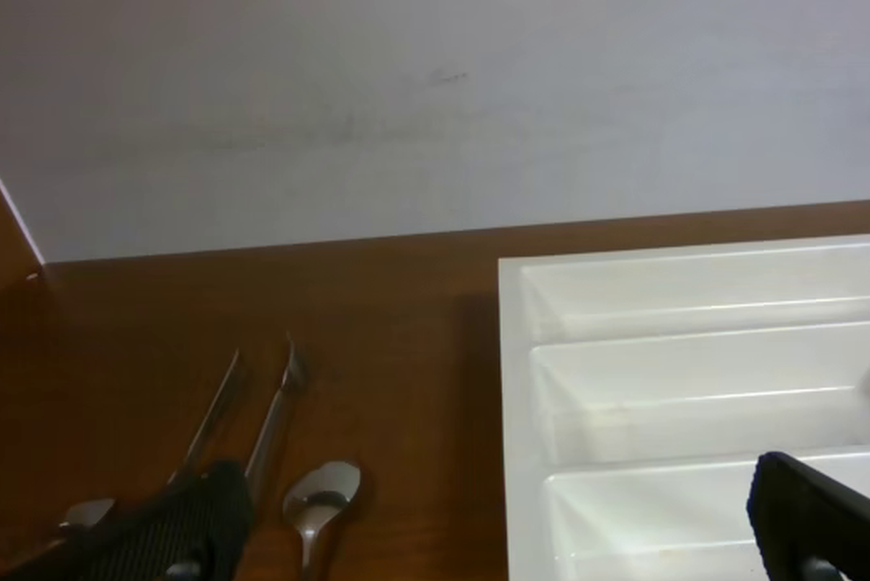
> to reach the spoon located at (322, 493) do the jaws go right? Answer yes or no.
no
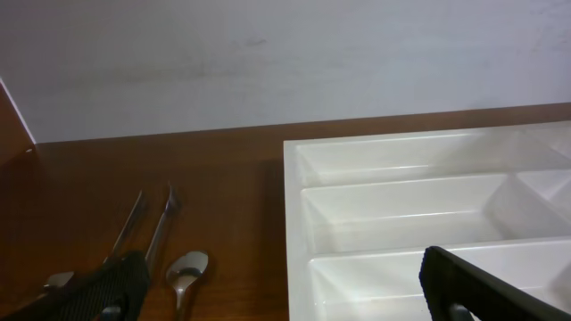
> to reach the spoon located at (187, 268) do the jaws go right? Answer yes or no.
no
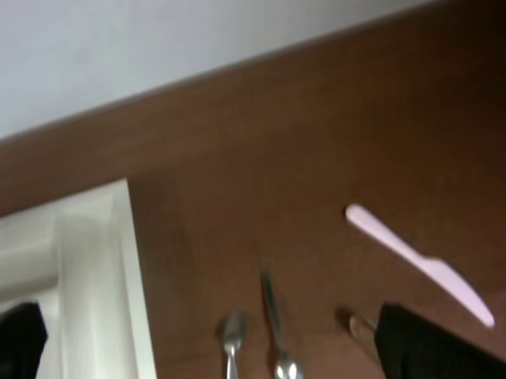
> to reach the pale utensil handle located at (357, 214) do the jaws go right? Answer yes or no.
yes
